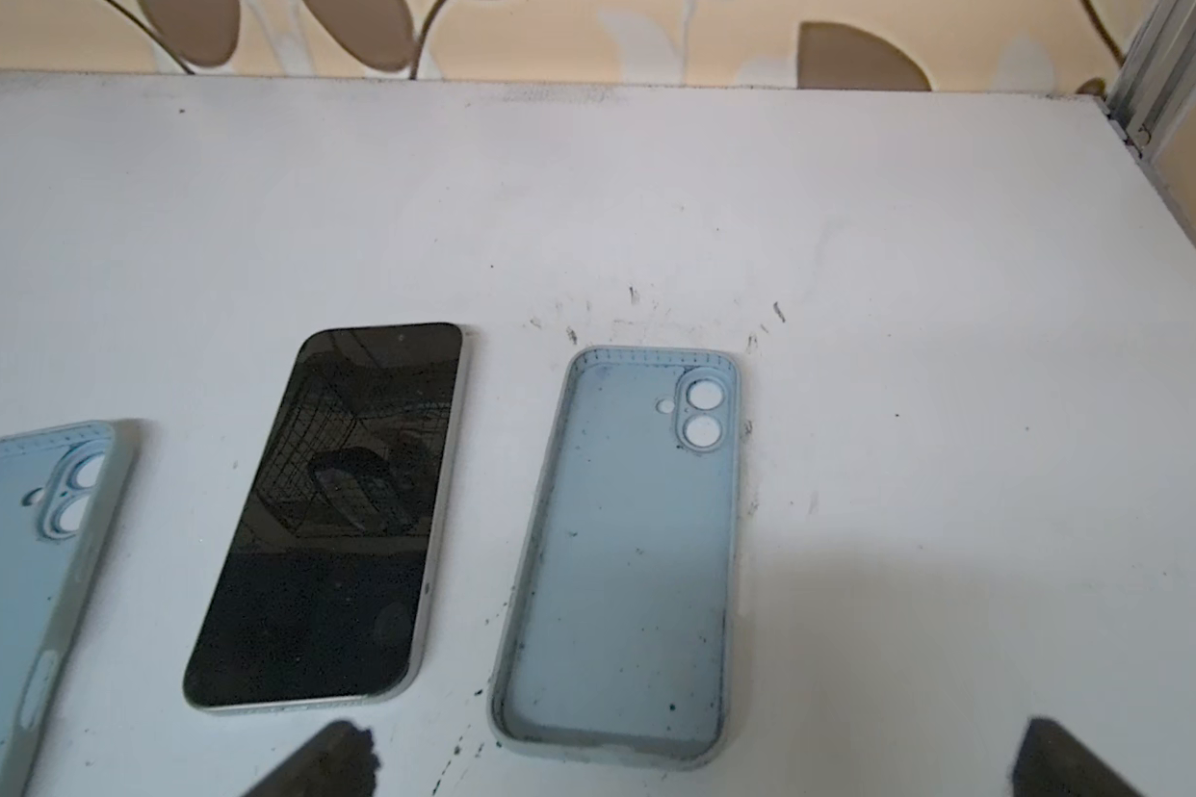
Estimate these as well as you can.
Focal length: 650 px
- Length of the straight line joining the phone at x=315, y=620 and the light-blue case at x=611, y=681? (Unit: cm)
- Just about 10.0 cm.
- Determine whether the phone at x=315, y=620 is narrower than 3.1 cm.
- No
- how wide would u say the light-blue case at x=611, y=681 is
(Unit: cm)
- Just about 7.4 cm.
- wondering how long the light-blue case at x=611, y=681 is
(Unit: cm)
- Probably 15.1 cm.
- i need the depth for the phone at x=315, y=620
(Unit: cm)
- Approximately 21.2 cm.
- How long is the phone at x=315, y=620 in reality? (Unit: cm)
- 14.3 cm, roughly.
